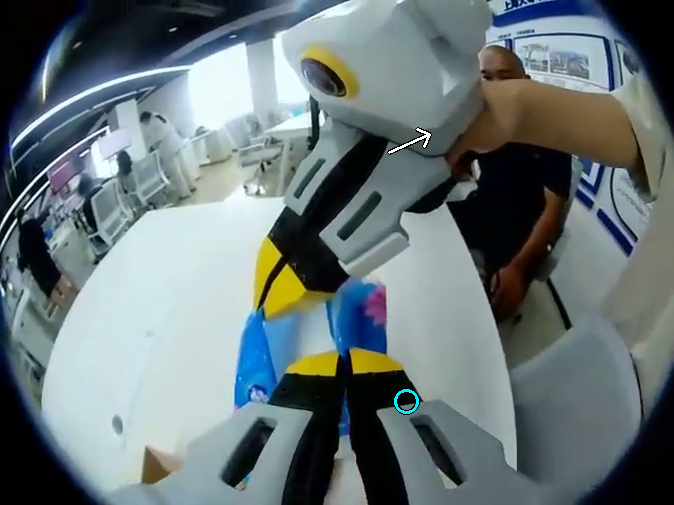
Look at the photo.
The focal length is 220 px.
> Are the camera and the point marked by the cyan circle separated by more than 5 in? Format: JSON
{"answer": false}
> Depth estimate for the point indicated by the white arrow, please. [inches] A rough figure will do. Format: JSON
{"answer_in": 3}
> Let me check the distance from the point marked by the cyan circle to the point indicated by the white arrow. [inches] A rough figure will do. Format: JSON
{"answer_in": 4}
